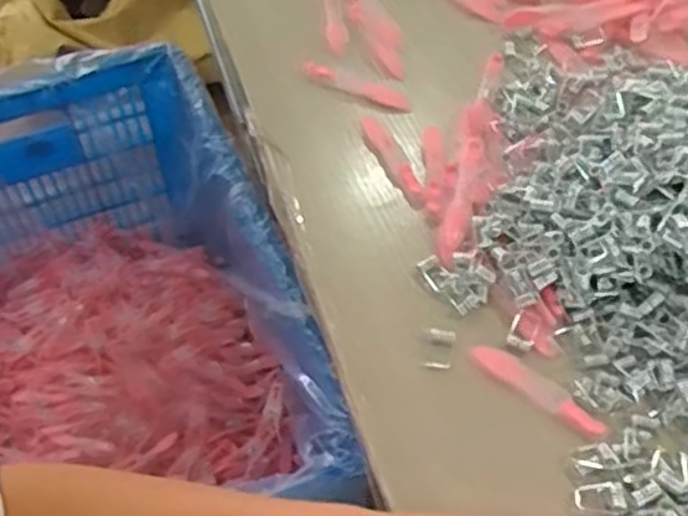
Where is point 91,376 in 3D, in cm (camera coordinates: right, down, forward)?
(-31.8, 14.9, 98.7)

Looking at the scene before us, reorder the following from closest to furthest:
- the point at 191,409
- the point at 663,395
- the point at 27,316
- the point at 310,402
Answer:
the point at 663,395, the point at 310,402, the point at 191,409, the point at 27,316

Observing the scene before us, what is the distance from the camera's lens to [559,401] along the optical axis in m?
0.426

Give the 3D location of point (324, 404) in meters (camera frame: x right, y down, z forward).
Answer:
(-0.021, 0.153, 0.823)

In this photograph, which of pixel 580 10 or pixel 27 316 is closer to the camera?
pixel 580 10

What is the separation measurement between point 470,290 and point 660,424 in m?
0.123

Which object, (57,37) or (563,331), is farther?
(57,37)

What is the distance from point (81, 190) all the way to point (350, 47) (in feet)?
2.629

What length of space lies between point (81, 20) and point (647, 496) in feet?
4.630

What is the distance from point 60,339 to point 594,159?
2.499 feet

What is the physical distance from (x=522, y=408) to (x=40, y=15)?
1420mm

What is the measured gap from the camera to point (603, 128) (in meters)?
0.507

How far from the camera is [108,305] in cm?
107.8

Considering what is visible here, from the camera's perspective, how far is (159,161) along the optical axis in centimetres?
126.2

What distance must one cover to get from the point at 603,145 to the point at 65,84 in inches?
32.78

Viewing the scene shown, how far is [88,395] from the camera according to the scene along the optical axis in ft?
3.197

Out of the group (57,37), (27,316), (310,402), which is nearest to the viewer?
(310,402)

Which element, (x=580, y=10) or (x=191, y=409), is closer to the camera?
(x=580, y=10)

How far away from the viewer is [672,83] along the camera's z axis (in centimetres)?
50.6

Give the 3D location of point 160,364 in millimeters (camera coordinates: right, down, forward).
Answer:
(-237, 137, 1018)

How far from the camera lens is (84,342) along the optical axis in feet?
3.345

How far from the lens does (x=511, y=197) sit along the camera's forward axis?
19.27 inches

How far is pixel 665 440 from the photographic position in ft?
1.359
